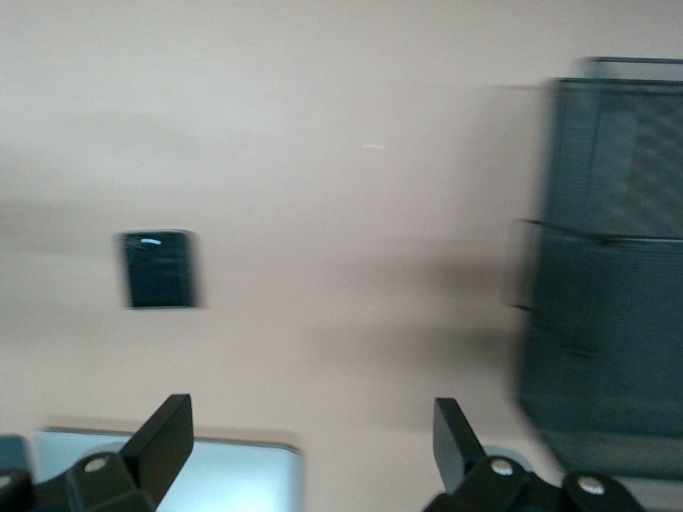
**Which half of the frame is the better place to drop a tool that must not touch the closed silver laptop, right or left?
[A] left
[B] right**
[B]

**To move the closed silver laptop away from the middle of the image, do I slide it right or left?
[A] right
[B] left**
[B]

